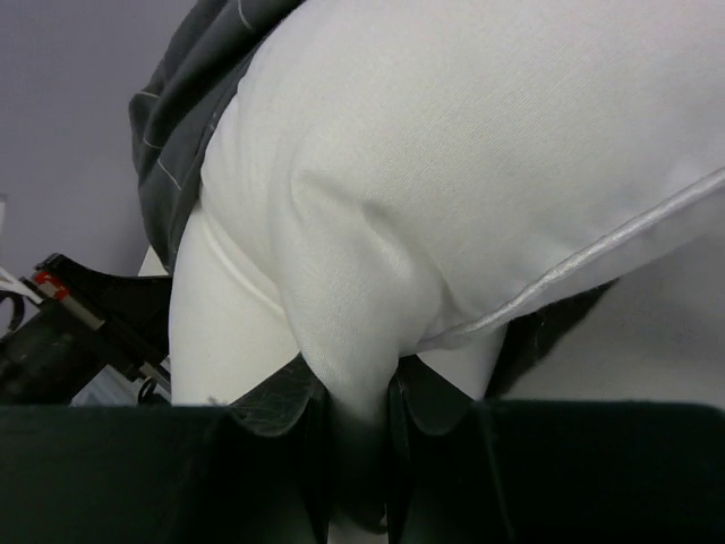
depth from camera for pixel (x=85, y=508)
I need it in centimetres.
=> approx. 3.2 centimetres
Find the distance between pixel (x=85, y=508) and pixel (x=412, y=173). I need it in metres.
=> approx. 0.076 metres
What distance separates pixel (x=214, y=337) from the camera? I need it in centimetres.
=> approx. 14.9 centimetres
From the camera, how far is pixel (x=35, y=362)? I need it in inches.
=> approx. 10.6 inches
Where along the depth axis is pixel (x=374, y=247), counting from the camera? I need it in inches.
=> approx. 3.7 inches
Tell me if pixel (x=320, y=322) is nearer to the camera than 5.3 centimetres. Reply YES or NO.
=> NO
